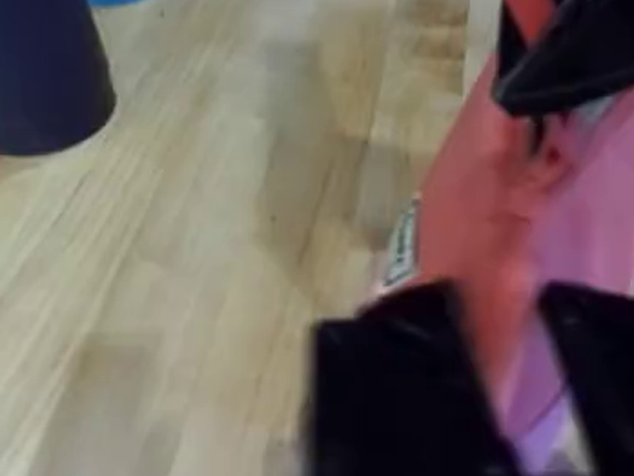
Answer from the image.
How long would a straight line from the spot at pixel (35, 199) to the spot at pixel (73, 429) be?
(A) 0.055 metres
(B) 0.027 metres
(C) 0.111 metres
C
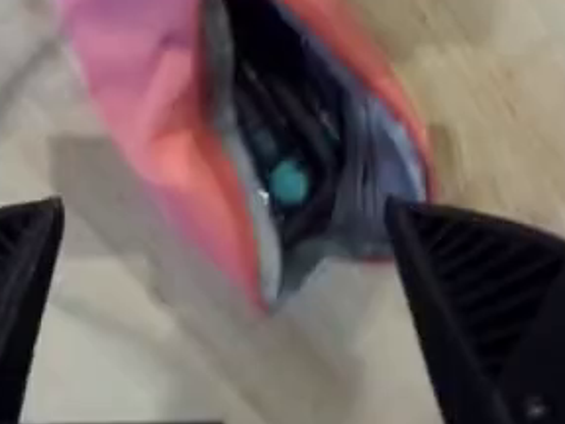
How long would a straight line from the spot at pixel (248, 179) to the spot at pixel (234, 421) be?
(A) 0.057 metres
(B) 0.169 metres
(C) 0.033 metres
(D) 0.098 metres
B
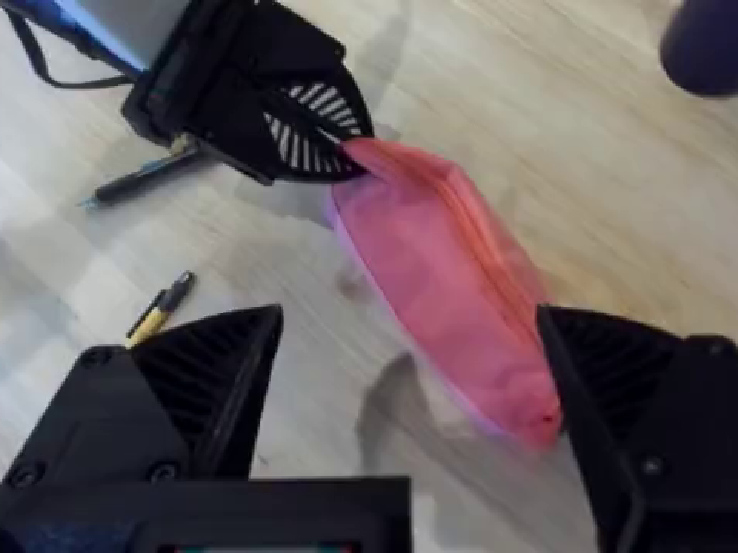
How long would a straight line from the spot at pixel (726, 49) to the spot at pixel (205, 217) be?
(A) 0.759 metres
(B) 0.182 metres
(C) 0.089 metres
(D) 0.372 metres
D
